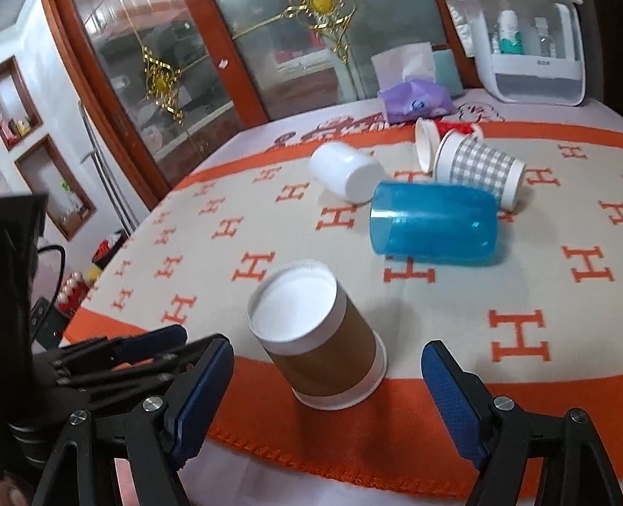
- Judge whether the surface at (x=540, y=171) lies more than 0.11 m away from the camera. True or false?
- True.
- Judge whether the surface at (x=138, y=106) lies more than 2.2 m away from the camera. True or false?
- False.
- Judge whether the surface at (x=134, y=184) lies more than 0.6 m away from the camera. True or false?
- True.
- Judge whether the surface at (x=363, y=214) lies more than 0.4 m away from the camera. True or false?
- False.
- Judge whether the surface at (x=121, y=100) lies more than 0.8 m away from the camera. True or false?
- True.
- Judge whether the surface at (x=403, y=455) lies more than 0.06 m away from the camera. True or false?
- True.
- Depth to the surface at (x=229, y=282), please.
- About 0.328 m.
